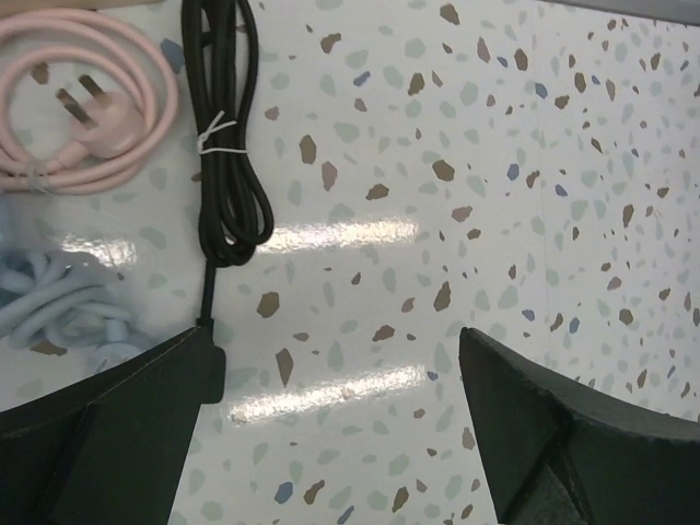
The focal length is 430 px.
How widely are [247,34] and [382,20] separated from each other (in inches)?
4.15

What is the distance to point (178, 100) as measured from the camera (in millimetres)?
257

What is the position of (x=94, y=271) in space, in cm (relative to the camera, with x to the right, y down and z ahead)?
(-15.9, 0.3, 25.6)

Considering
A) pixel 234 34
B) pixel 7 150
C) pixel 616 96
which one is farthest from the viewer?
pixel 616 96

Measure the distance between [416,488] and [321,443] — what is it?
94 millimetres

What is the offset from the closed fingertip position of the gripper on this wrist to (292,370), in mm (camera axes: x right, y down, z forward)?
(-37, 49, 153)

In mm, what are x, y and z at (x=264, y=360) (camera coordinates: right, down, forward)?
(-64, 65, 294)

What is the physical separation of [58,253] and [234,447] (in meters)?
0.165

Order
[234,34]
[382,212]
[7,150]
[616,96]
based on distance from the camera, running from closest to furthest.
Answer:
[7,150] → [234,34] → [382,212] → [616,96]

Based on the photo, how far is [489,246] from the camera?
0.361 meters

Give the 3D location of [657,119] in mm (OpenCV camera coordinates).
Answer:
(311, -151, 436)

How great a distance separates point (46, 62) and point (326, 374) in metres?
0.260

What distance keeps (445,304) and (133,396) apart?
27.9 centimetres

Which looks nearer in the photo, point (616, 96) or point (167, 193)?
point (167, 193)

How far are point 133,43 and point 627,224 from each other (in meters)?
0.449

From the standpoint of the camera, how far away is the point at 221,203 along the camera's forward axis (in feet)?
0.844

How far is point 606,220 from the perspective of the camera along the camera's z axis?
41.2cm

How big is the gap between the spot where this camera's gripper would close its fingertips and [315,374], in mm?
170

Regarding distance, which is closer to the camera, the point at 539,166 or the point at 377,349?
the point at 377,349

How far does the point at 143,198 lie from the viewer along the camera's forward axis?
265 mm

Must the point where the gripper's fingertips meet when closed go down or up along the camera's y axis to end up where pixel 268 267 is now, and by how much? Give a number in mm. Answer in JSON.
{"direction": "up", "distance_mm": 23}

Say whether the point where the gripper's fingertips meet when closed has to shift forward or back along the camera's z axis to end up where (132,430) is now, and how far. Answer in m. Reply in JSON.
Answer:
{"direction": "back", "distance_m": 0.052}

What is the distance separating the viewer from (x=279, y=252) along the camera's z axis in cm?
29.6

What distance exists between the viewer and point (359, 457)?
12.66 inches

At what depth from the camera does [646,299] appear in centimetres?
43.6

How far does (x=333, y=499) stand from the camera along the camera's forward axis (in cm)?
31.5
